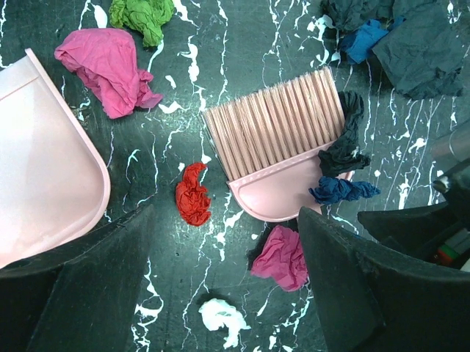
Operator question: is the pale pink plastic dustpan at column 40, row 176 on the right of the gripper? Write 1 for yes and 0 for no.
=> 0
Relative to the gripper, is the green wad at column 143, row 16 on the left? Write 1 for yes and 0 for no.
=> 1
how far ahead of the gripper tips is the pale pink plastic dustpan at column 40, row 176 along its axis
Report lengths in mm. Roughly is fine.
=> 56 mm.
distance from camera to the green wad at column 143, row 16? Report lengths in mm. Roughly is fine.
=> 198 mm.
